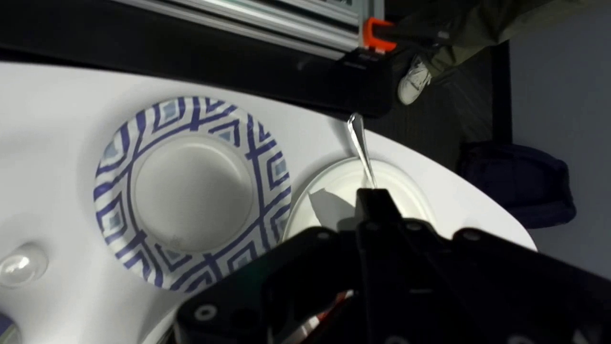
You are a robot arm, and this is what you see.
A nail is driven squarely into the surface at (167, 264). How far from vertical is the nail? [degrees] 65
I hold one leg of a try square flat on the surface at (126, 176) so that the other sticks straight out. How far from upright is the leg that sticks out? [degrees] 64
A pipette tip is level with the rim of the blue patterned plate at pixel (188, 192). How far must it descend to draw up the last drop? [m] 0.033
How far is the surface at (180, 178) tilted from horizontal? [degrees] 2
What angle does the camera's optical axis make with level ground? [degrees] 60
